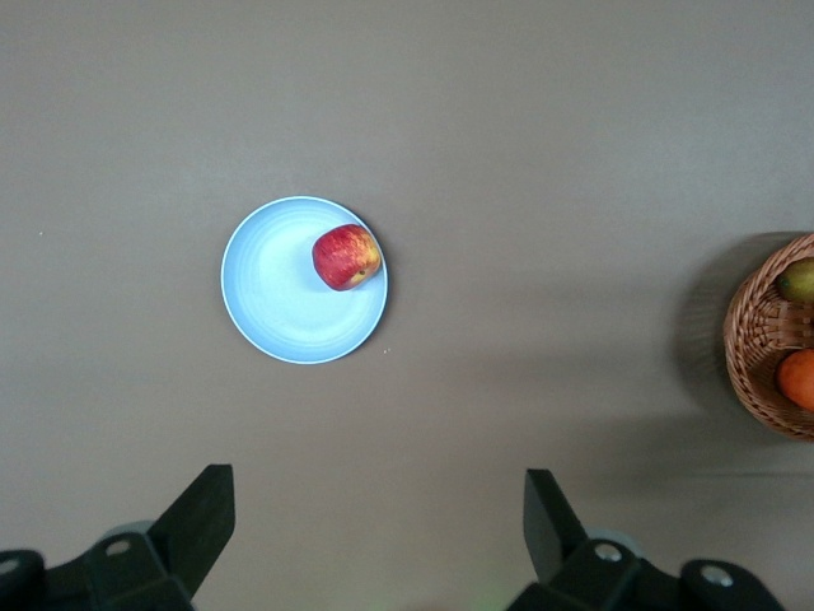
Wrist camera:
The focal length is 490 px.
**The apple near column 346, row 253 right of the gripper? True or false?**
false

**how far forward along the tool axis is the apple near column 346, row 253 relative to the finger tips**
about 0.369 meters

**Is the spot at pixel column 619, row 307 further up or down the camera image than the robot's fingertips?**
up

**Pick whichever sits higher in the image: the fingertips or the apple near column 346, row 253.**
the apple near column 346, row 253

